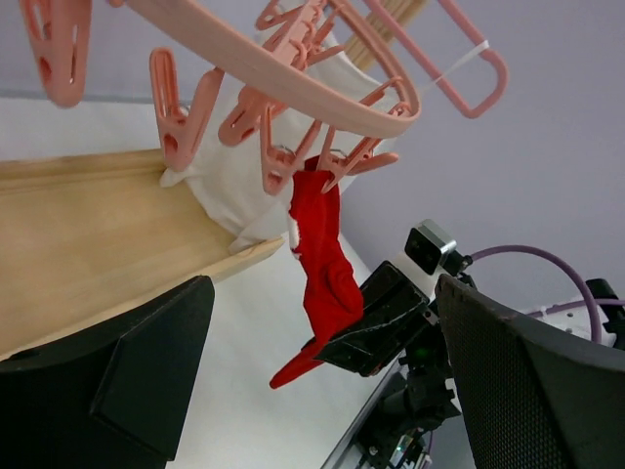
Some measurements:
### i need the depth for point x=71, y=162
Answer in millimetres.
507 millimetres

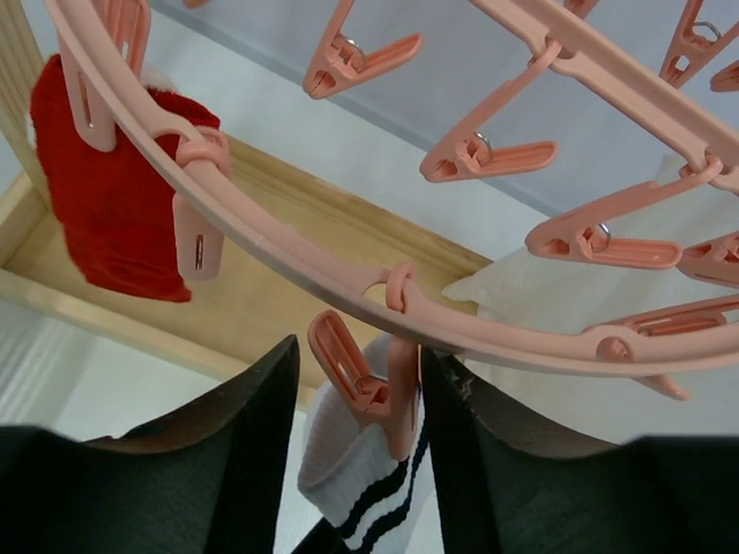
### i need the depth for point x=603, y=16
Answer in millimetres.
467 millimetres

